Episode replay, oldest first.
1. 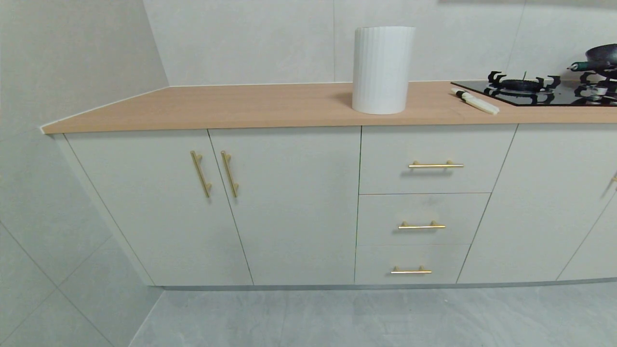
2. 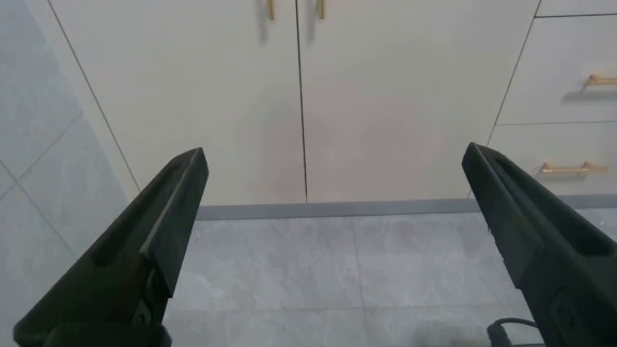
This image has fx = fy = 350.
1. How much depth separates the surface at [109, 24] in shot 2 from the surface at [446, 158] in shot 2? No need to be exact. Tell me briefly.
Just about 23 cm.
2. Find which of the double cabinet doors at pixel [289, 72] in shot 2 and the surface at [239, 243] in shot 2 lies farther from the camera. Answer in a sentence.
I think the surface at [239, 243] in shot 2.
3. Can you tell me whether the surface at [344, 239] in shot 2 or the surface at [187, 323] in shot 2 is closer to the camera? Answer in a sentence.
The surface at [187, 323] in shot 2 is in front.
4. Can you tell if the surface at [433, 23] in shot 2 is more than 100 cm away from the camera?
no
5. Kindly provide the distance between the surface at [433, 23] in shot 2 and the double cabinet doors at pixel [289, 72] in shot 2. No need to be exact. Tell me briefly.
Roughly 27 cm.
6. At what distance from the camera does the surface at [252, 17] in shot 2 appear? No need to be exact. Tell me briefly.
Around 60 cm.
